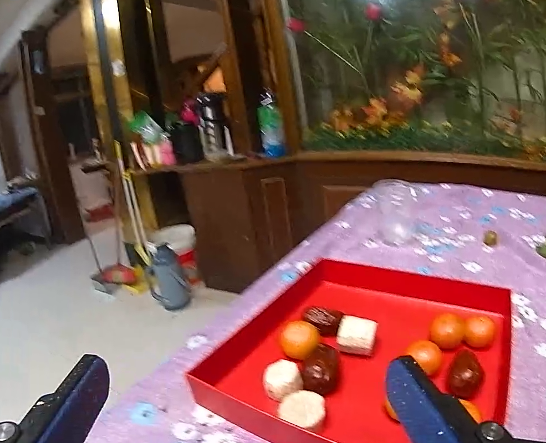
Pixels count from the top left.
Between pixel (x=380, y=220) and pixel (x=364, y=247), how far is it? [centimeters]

About 4.8 cm

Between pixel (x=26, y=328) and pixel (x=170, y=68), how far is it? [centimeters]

About 199.7 cm

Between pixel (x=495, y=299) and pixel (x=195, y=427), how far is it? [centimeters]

About 31.3 cm

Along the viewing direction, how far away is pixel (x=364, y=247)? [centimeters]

About 50.5 cm

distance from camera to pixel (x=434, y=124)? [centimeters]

About 132.3 cm

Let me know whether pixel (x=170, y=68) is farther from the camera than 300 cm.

No

